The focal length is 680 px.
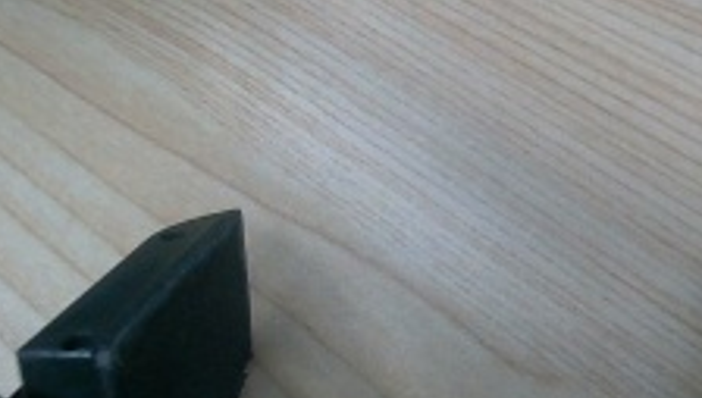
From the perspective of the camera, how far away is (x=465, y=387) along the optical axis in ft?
0.317

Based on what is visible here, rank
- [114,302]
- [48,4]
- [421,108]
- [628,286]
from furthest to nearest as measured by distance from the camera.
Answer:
[48,4] > [421,108] > [628,286] > [114,302]

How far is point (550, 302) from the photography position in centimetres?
10.1

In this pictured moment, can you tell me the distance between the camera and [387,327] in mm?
103

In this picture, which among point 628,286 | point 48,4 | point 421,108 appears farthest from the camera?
point 48,4

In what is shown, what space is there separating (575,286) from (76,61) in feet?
0.332

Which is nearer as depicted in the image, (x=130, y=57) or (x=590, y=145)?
(x=590, y=145)

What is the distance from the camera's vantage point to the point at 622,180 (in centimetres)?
11.0

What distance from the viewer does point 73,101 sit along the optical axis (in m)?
0.133

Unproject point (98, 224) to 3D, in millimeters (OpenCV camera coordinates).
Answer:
(-41, 4, 119)

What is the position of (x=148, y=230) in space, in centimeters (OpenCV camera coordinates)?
(-3.2, 0.5, 11.7)

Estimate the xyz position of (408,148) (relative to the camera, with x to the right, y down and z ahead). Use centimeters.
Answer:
(1.0, -0.9, 11.8)

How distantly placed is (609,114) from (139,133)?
84mm

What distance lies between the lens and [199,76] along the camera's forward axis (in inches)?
5.20

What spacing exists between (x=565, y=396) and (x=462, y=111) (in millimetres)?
53

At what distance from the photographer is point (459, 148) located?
11.7 cm

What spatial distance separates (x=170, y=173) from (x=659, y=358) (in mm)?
85

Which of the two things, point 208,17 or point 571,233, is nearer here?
point 571,233

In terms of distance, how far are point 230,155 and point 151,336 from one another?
0.190 feet

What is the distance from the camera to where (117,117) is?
13.0cm

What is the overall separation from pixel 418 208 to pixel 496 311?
2.2 cm

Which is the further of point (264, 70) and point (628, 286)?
point (264, 70)

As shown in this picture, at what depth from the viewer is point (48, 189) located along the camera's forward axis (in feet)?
0.405
